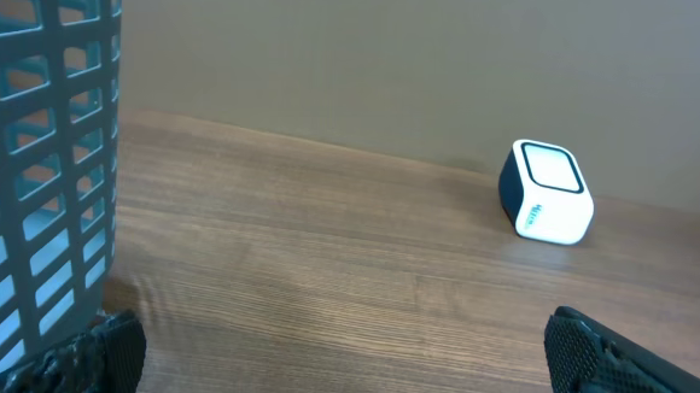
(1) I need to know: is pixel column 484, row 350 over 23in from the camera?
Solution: nope
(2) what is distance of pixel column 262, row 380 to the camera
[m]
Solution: 0.263m
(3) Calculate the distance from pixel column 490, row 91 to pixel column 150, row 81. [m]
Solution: 0.511m
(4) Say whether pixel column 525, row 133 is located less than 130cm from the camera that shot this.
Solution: yep
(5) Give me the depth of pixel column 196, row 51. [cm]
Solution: 56.1cm
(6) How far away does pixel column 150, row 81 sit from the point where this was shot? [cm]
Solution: 58.7cm
